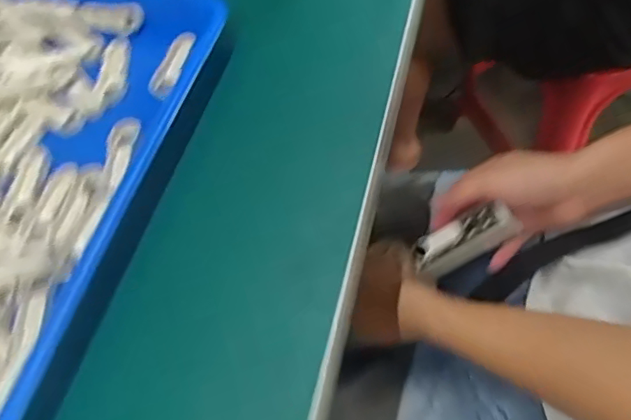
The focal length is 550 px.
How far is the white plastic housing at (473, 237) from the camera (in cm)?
48.7
